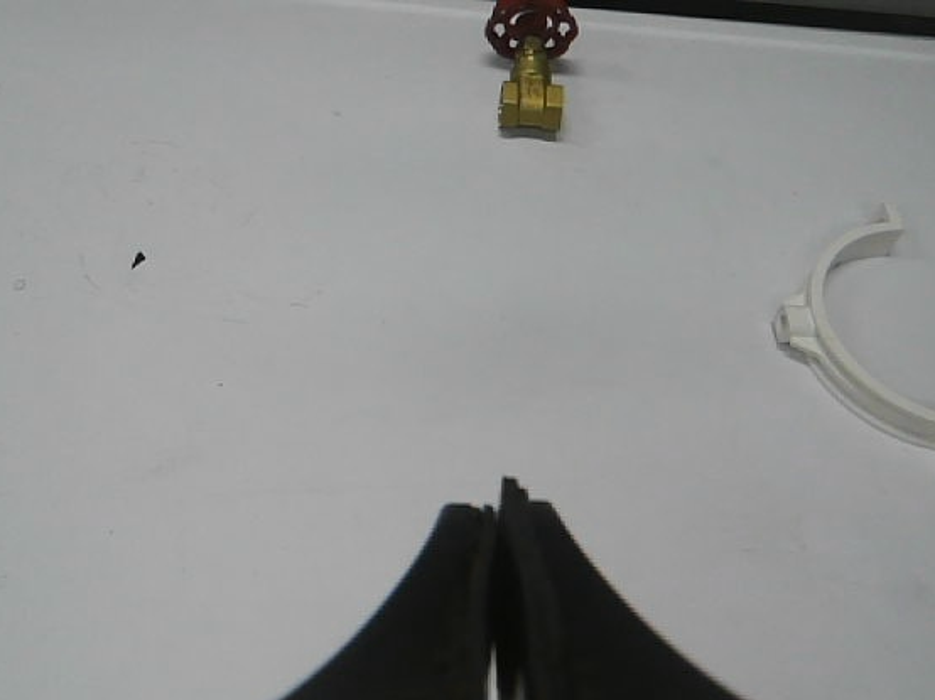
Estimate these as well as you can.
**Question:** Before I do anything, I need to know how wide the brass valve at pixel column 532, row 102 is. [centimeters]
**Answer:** 2.9

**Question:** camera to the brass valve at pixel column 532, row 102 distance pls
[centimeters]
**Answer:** 44.9

